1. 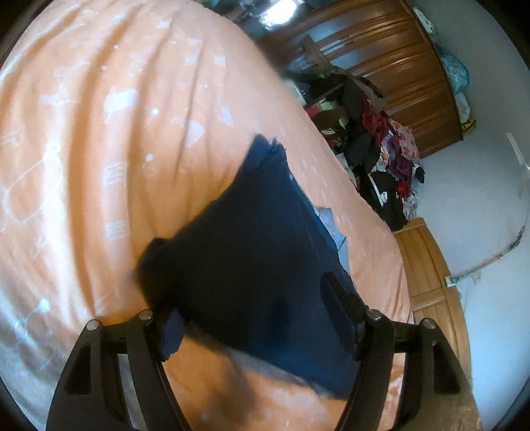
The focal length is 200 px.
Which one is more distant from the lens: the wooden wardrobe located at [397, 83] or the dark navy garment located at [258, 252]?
The wooden wardrobe

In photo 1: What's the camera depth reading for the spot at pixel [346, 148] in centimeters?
138.8 centimetres

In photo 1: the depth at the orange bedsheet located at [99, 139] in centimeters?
9.0 centimetres

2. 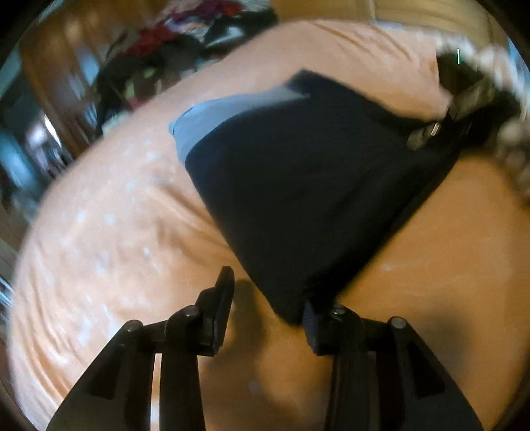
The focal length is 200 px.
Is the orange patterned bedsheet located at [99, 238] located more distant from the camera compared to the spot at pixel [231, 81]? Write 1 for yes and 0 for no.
0

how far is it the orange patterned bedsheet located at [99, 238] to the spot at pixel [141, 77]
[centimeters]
141.3 centimetres

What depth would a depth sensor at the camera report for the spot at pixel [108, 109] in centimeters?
100.6 centimetres

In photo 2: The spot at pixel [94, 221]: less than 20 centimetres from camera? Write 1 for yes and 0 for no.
0

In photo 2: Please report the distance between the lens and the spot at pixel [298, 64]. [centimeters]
43.6 centimetres

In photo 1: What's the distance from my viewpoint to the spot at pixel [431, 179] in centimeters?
149.0 centimetres

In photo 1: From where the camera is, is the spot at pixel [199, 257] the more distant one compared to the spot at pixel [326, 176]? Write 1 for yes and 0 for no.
0

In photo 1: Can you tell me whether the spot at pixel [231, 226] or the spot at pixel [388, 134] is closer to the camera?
The spot at pixel [231, 226]

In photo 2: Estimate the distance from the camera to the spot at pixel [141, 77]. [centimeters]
98.0 centimetres

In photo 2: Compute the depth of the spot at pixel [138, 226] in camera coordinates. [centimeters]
21.7 centimetres

